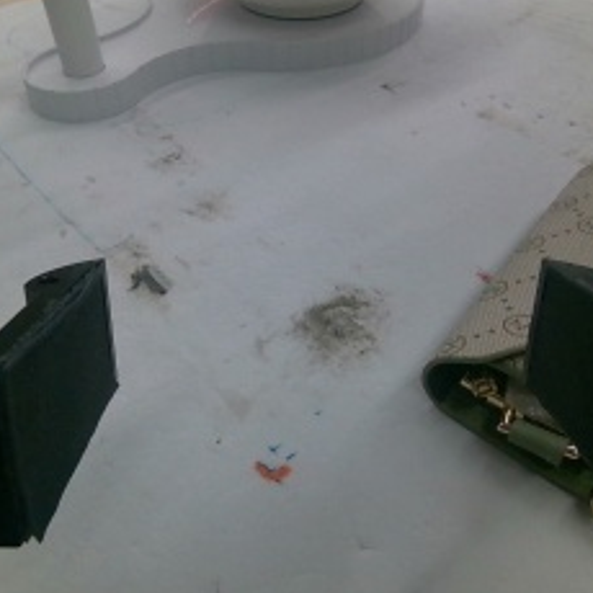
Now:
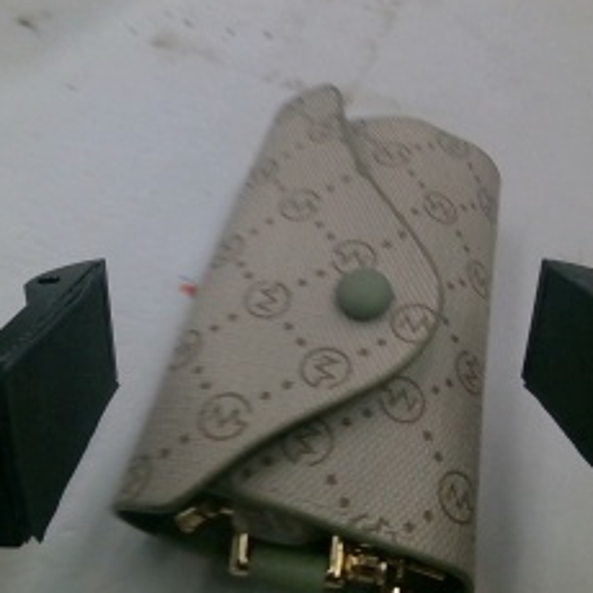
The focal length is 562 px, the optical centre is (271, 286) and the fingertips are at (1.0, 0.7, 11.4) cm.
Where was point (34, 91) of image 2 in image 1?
[388, 132]
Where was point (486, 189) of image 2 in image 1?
out of view
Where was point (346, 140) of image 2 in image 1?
out of view
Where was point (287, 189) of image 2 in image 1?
[584, 215]
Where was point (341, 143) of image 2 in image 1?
out of view
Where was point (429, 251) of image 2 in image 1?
out of view
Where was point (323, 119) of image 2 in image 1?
out of view
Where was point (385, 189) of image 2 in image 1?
out of view
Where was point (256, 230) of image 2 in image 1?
[556, 235]
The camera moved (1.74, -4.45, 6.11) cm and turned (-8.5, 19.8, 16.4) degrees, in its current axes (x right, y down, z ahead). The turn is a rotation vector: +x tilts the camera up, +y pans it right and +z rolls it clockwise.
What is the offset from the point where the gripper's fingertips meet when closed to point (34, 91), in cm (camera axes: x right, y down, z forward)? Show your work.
Same point in image 1: (388, 132)
Lens distortion: small
Corrected for the turn = (388, 132) rotated by (8.5, -19.8, -16.4) degrees = (131, 37)
Parallax in x = 131 − 34 = 97 px
Pixels from centre = 131 − 271 = -140 px
Depth = (focal length × move right − pixels from centre × move ahead) / parallax = (562 × 1.74 − (-140) × 6.11) / 97 = (977.88 − (-855.4)) / 97 = 1833.28 / 97 = 18.9 cm
Right of the camera = (x − centre x) × depth / focal length = (34 − 271) × 18.9 / 562 = -8.0 cm
Down from the camera = (y − centre y) × depth / focal length = (91 − 286) × 18.9 / 562 = -6.6 cm
From the fingertips = (right, down, depth) − fingertips = (-8.0, -6.6, 18.9) − (1.0, 0.7, 11.4) = (-9.0, -7.3, 7.5) cm
Between the fingers? no
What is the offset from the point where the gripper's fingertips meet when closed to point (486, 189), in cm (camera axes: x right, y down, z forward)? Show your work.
Same point in image 1: out of view, so can't triangulate
Depth ≈ 14.0 cm
Right of the camera = (x − centre x) × depth / focal length = (486 − 271) × 14.0 / 562 = 5.4 cm
Down from the camera = (y − centre y) × depth / focal length = (189 − 286) × 14.0 / 562 = -2.4 cm
From the fingertips = (right, down, depth) − fingertips = (5.4, -2.4, 14.0) − (1.0, 0.7, 11.4) = (4.4, -3.1, 2.6) cm
Between the fingers? no
